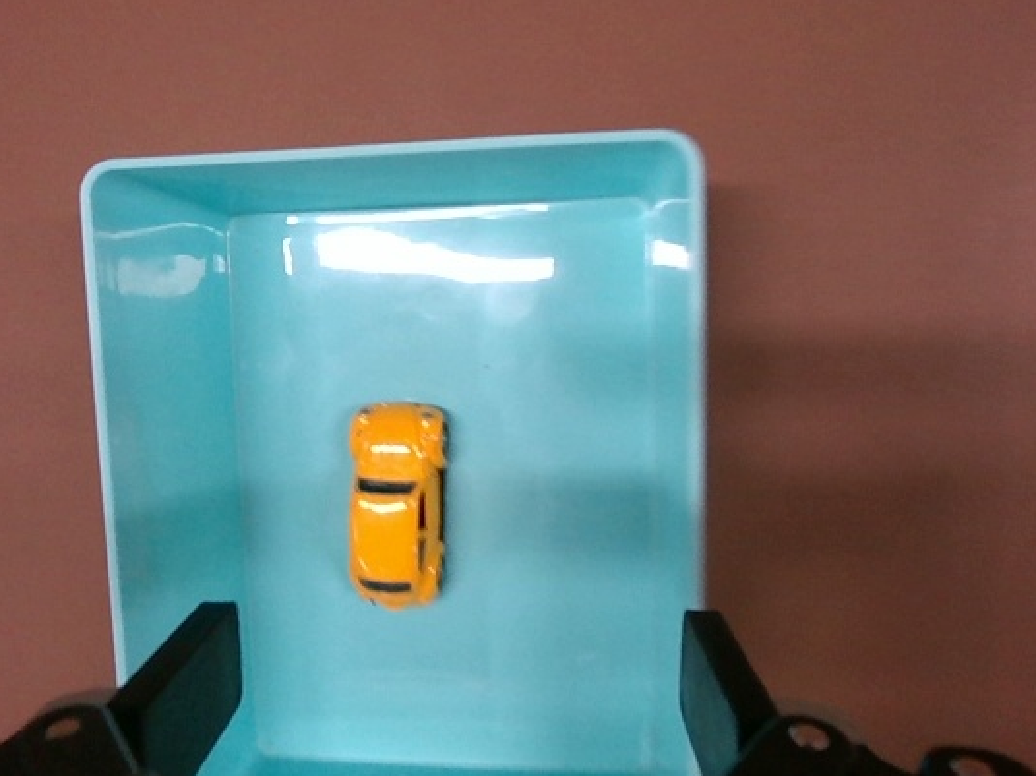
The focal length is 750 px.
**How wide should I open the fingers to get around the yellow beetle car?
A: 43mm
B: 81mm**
A

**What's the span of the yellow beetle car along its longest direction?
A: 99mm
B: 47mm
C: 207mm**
A

